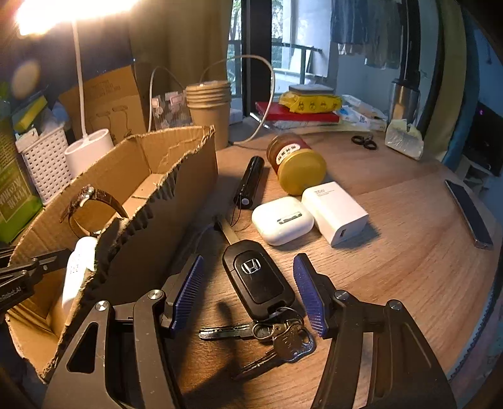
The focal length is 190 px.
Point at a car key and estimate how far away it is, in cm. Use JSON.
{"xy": [257, 280], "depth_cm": 12.7}
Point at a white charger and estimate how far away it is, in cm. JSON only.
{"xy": [339, 217], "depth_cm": 15.6}
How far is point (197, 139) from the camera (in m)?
0.212
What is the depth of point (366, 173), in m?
0.257
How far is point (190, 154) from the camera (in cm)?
15.1
